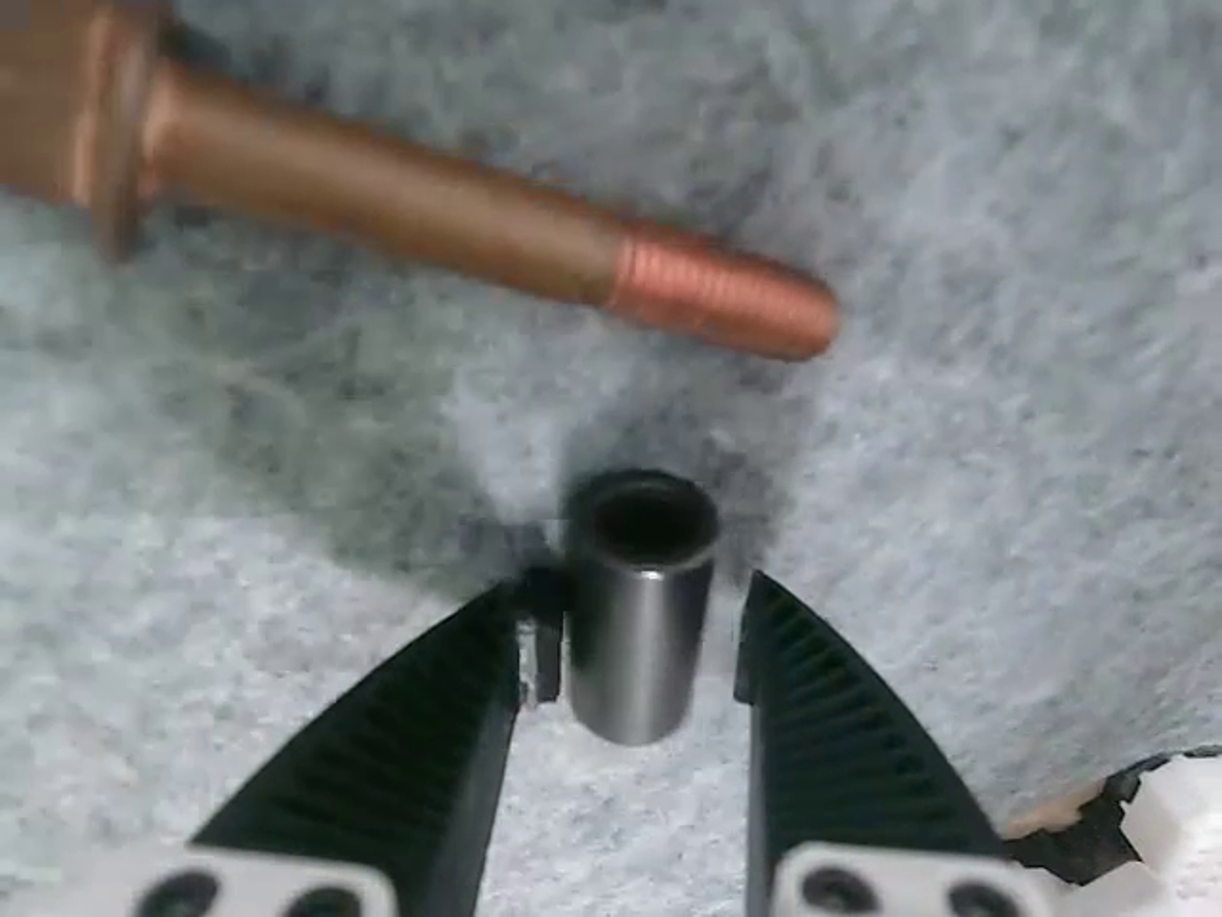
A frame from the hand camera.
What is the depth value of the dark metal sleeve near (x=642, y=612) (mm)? Roughly 98 mm from the viewpoint.
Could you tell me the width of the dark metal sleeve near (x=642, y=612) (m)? Approximately 0.017 m.
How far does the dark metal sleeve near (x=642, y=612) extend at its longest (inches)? I'd say 1.4 in.
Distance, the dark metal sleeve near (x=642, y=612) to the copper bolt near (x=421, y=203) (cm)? About 5.0 cm apart.
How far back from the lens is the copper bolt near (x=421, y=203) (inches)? Roughly 3.0 in from the viewpoint.
